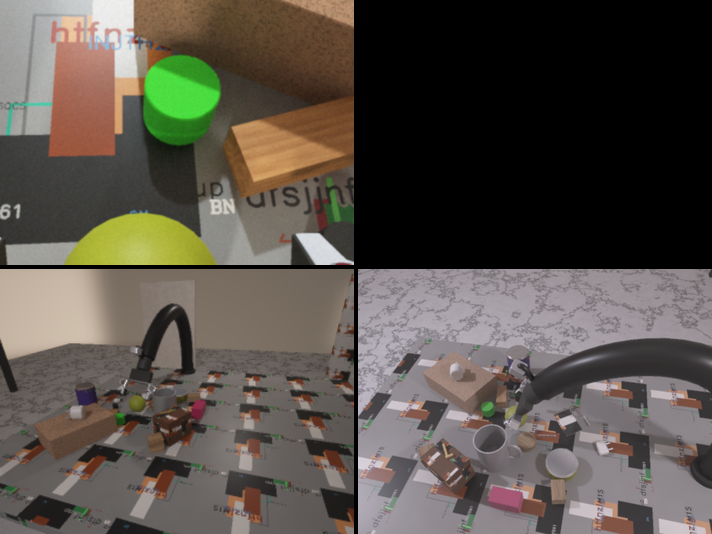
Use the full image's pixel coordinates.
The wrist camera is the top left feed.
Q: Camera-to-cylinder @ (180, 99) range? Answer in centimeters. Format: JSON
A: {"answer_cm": 22.3}
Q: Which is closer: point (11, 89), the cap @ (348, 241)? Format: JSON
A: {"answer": "cap @ (348, 241)"}
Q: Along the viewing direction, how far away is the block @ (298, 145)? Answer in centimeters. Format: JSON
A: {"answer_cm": 22.3}
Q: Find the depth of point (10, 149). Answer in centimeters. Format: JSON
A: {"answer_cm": 23.7}
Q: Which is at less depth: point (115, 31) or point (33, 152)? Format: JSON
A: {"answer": "point (33, 152)"}
